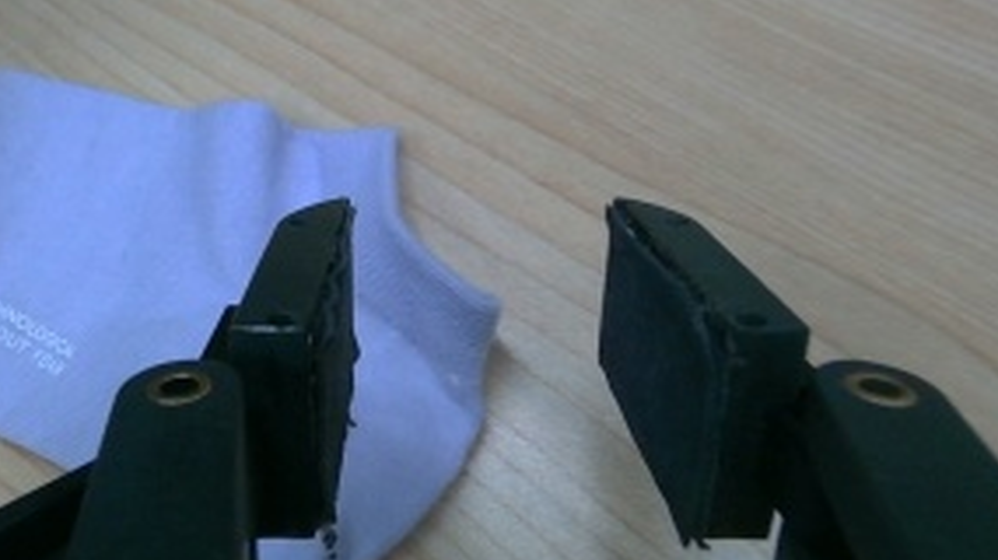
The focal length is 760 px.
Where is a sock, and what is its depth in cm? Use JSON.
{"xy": [26, 218], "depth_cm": 17.2}
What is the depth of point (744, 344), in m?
0.069
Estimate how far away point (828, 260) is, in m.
0.139
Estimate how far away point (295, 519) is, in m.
0.076
